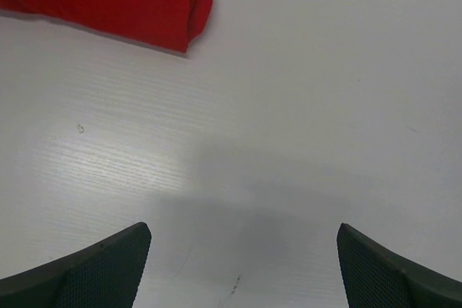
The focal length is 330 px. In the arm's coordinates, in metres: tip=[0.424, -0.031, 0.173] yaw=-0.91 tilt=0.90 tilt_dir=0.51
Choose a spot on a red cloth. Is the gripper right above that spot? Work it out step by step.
Red cloth: at (166, 17)
Going straight down, the gripper lands at: (215, 211)
Offset right in the image ~ -0.045 m
Offset up in the image ~ 0.158 m
Image right, in the arm's axes = (cos(yaw), sin(yaw)) = (cos(-0.91), sin(-0.91)) = (0.614, -0.790)
Image up, in the arm's axes = (-sin(yaw), cos(yaw)) = (0.790, 0.614)
Move = offset right * image right + offset up * image up = -0.045 * (0.614, -0.790) + 0.158 * (0.790, 0.614) = (0.097, 0.133) m
Goal = tip + move = (0.424, -0.031) + (0.097, 0.133) = (0.521, 0.102) m
Length of the move = sqrt(0.097**2 + 0.133**2) = 0.165 m
Lined up (within 0.02 m)? 0.165 >= 0.02, so no
